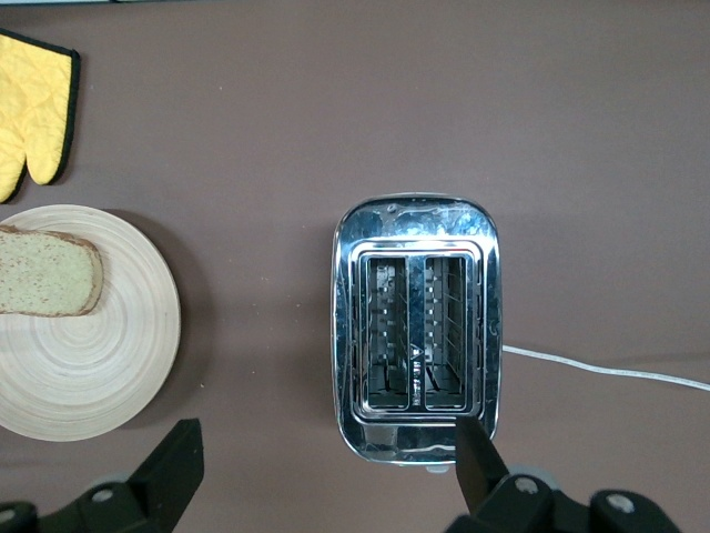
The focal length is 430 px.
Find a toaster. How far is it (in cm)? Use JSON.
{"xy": [415, 332], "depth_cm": 39.4}
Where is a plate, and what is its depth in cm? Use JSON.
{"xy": [88, 365], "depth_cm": 57.7}
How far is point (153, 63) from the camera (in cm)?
57.3
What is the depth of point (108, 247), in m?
0.560
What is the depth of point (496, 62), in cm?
55.3
